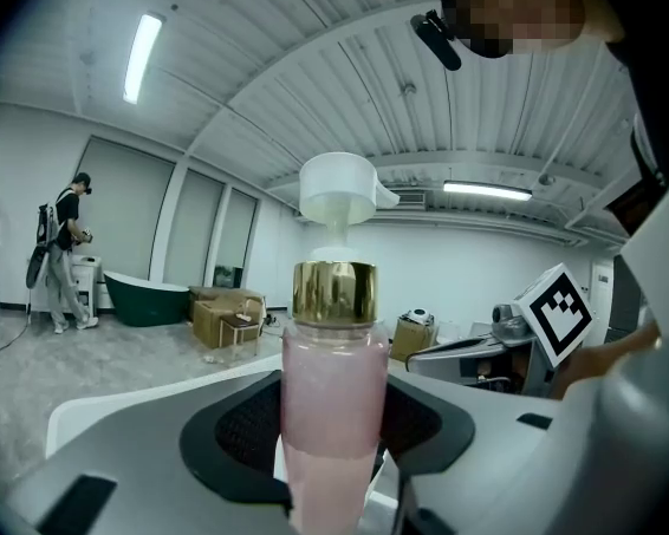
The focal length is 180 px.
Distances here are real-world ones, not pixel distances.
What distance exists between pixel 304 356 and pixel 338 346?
16 mm

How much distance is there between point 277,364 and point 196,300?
2.142 metres

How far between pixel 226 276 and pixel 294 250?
1.978 metres

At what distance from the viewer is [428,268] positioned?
3.332 metres

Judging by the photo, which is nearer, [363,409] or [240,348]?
[363,409]

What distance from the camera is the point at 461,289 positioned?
298.3cm

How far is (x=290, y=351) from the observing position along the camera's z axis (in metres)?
0.077

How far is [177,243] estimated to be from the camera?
8.246 ft

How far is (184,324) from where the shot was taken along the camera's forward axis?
7.119 feet

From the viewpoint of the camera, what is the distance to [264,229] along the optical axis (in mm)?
3960

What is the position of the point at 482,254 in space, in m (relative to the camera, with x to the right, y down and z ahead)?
(2.794, -0.283, 2.854)

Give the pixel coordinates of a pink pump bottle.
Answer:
(329, 415)

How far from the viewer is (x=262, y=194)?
3.794 metres

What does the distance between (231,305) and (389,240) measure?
323.8 cm

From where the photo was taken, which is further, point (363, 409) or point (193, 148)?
point (193, 148)

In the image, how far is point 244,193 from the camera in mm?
3464

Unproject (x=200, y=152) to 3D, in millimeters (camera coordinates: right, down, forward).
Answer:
(-2251, -2010, 2336)

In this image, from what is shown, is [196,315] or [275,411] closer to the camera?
[275,411]
